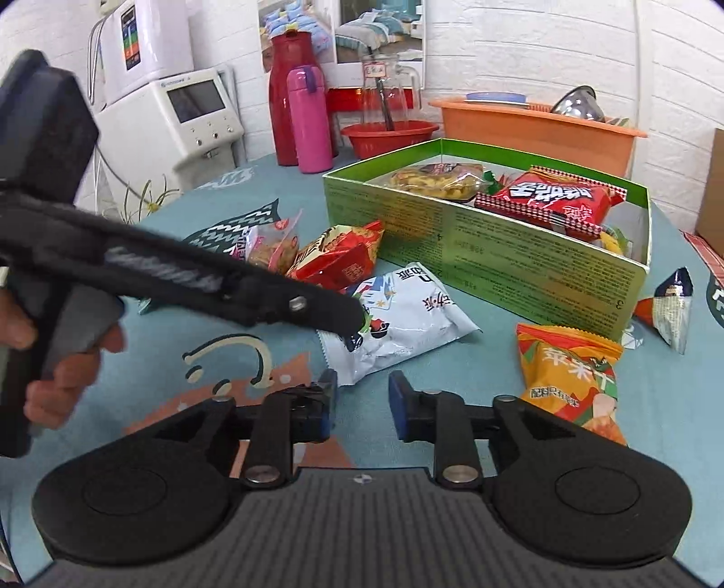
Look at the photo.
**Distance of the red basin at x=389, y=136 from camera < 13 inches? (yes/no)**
No

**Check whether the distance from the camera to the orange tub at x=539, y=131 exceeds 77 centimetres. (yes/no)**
No

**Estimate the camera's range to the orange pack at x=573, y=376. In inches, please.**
5.4 inches

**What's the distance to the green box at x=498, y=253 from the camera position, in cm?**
20.6 centimetres

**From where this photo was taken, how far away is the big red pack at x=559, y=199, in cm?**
19.0 centimetres

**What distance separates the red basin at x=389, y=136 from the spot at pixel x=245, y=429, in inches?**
20.8 inches

